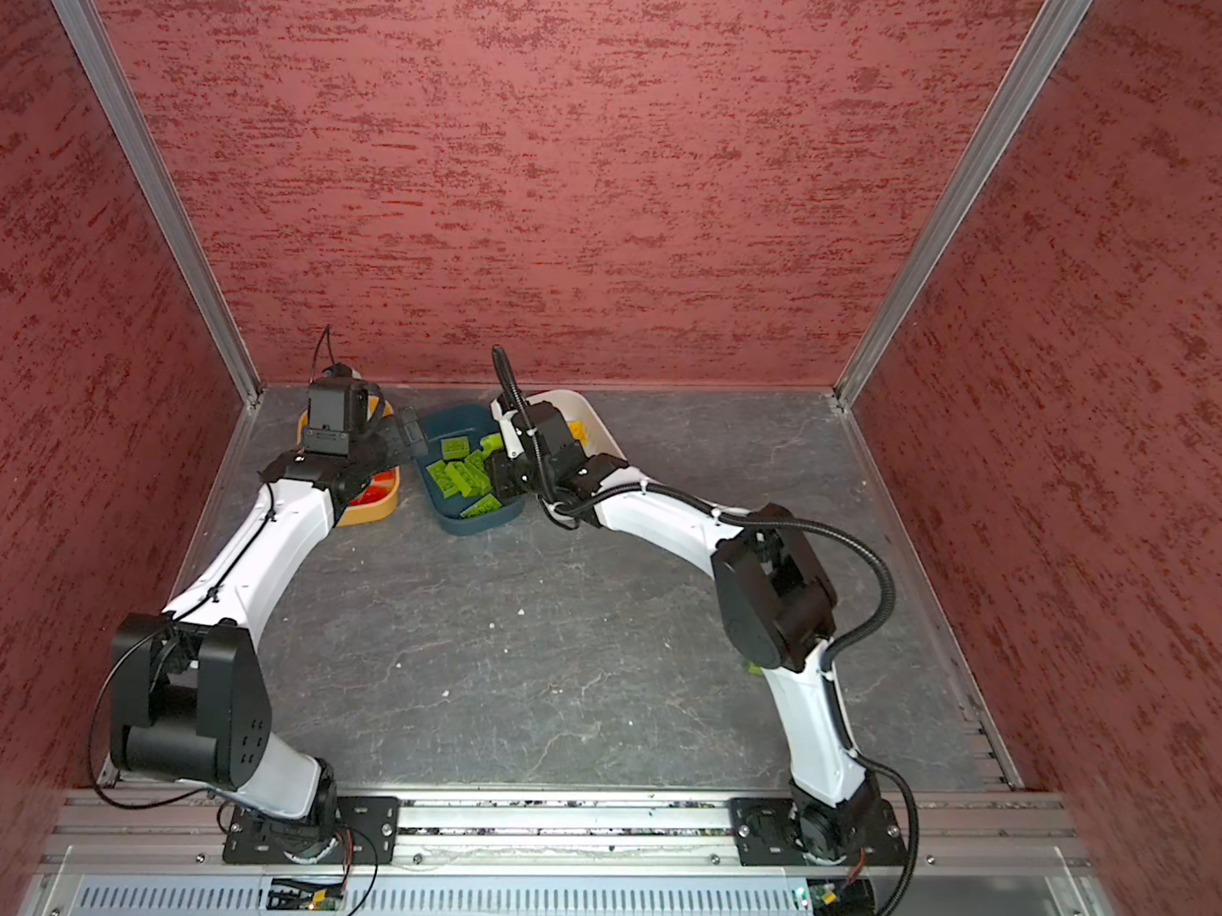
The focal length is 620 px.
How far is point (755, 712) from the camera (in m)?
0.855
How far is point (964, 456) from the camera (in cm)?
95.1
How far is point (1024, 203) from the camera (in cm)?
84.5
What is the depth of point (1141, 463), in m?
0.682
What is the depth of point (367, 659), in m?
0.895
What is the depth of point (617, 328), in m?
1.158
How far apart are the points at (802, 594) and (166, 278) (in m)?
1.004
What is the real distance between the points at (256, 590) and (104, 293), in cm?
59.3
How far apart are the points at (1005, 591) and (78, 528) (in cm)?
123.9
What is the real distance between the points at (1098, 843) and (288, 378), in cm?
140.0
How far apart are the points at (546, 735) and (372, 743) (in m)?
0.229
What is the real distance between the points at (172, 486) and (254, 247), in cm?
41.5
